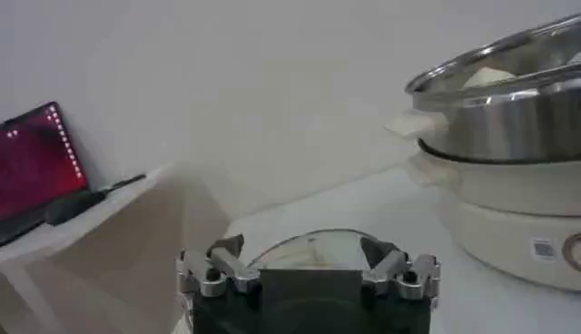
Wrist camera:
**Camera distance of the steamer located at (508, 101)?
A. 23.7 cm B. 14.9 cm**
A

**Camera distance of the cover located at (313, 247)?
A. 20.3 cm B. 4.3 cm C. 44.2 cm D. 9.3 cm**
C

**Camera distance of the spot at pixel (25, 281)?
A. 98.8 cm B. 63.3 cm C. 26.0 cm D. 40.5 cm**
A

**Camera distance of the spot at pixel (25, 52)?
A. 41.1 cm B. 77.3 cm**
B

